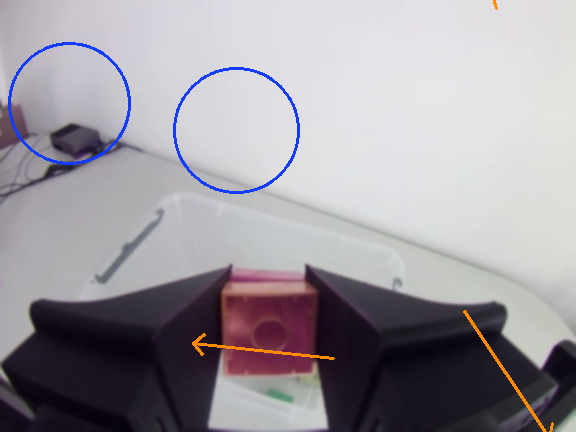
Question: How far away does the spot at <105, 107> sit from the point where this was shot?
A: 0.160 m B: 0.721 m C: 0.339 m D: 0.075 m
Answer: B

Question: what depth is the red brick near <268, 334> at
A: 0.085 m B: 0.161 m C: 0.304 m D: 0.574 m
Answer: A

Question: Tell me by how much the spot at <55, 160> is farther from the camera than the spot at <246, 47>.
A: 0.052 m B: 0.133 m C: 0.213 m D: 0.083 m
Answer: C

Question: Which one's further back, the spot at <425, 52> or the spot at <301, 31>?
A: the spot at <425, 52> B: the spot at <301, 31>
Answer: B

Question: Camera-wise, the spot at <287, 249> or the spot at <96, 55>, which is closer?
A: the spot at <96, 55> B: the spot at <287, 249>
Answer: B

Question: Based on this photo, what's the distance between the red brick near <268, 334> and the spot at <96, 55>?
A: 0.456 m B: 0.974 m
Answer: B

